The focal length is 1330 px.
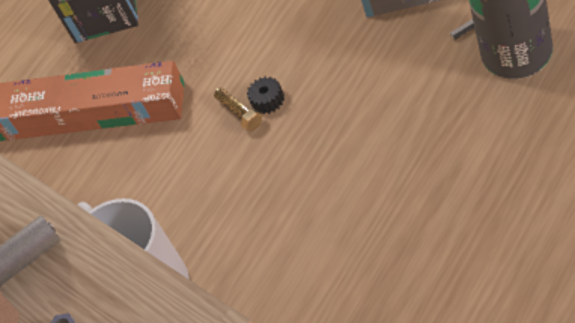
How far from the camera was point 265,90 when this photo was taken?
1249mm

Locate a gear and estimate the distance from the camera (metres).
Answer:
[265,95], 1.236 metres

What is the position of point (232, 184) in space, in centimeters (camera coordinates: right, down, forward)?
(-4.9, 2.0, 120.8)

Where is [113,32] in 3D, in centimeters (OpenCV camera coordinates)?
(-17.3, -12.9, 135.1)

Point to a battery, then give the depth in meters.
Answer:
(8,257), 0.860 meters

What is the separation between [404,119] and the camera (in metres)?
1.200

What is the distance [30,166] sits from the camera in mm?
1282

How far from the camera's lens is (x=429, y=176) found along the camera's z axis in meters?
1.158

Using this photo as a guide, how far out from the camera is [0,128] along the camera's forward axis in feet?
4.234

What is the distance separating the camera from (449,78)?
1213 millimetres

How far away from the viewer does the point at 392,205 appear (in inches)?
45.32

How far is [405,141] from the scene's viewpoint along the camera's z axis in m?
1.185
